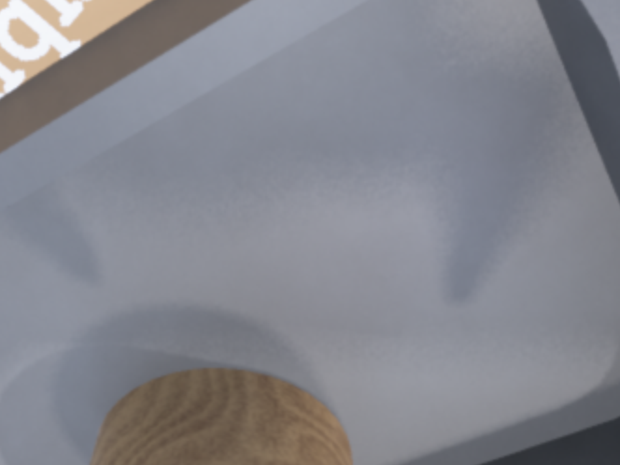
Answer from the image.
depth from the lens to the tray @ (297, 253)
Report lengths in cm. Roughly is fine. 13 cm
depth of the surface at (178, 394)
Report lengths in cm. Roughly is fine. 14 cm
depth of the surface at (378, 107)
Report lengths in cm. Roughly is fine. 12 cm
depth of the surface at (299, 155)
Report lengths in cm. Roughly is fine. 12 cm
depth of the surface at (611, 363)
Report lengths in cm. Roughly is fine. 15 cm
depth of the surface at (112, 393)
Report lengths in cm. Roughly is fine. 15 cm
